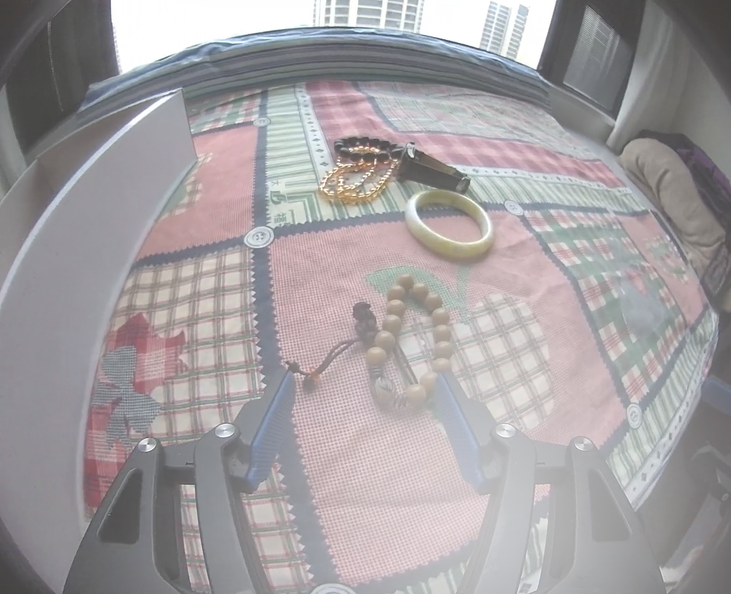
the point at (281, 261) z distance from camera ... 19 centimetres
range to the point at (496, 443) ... 7 centimetres
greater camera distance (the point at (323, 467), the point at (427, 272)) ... The point at (427, 272)
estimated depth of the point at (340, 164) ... 26 centimetres
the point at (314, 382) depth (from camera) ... 15 centimetres
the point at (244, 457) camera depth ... 7 centimetres
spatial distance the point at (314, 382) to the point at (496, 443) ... 10 centimetres
